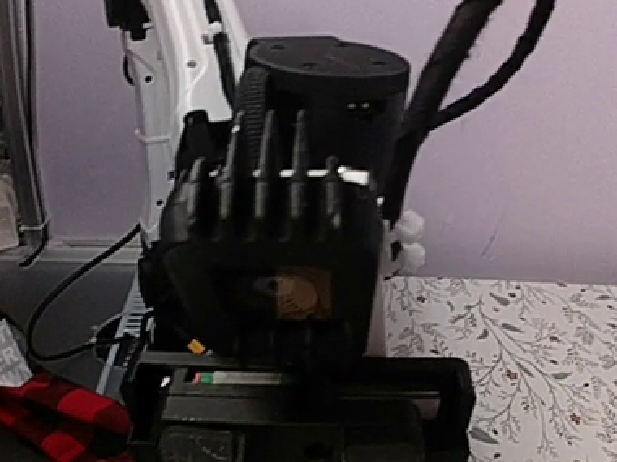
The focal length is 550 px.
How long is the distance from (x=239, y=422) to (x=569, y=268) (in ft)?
2.745

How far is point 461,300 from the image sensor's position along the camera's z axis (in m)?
0.709

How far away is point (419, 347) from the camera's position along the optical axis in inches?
24.43

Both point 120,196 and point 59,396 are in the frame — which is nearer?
point 59,396

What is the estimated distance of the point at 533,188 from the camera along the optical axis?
0.766 metres

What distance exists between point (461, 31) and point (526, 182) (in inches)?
28.28

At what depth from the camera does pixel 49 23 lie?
61.0 cm

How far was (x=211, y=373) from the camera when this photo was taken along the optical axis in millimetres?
146

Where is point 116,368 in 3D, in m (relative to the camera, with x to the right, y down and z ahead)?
(-0.204, 0.143, 0.549)

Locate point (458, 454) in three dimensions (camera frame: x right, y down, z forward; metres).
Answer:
(0.043, 0.063, 0.144)

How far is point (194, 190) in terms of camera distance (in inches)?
3.25

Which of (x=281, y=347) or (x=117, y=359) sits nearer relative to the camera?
(x=281, y=347)

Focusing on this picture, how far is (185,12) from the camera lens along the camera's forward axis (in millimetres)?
326

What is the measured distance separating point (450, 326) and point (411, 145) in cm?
58.9

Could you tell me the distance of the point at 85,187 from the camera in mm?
726

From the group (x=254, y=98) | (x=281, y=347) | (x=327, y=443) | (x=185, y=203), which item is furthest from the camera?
(x=254, y=98)

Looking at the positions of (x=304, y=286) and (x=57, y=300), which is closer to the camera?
(x=304, y=286)

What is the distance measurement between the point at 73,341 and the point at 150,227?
203mm

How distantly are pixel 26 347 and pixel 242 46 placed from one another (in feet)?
1.167

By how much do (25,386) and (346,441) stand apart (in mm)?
429

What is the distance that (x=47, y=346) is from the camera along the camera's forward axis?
1.865 feet

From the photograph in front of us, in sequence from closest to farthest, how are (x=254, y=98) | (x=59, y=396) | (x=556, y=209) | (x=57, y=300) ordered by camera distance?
(x=254, y=98) < (x=59, y=396) < (x=57, y=300) < (x=556, y=209)

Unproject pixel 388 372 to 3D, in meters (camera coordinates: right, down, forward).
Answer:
(0.022, 0.039, 0.148)
